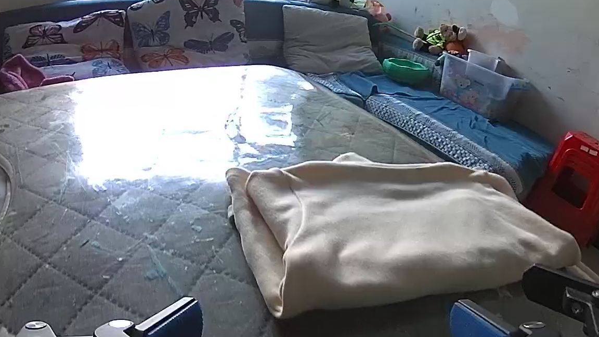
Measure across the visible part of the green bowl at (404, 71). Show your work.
Real span: about 26.9 cm
Opposite edges: (382, 66), (428, 77)
Span in pixels = sqrt((428 - 382)^2 + (77 - 66)^2) = 47 px
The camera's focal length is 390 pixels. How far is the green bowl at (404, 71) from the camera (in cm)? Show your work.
Distance = focal length * real span / span in pixels = 390 * 26.9 / 47 = 223.2 cm
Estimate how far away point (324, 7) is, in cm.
219.9
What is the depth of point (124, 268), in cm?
21.5
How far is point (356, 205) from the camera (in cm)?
27.8
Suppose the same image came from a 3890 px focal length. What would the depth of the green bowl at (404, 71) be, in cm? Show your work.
Distance = focal length * real span / span in pixels = 3890 * 26.9 / 47 = 2226.4 cm
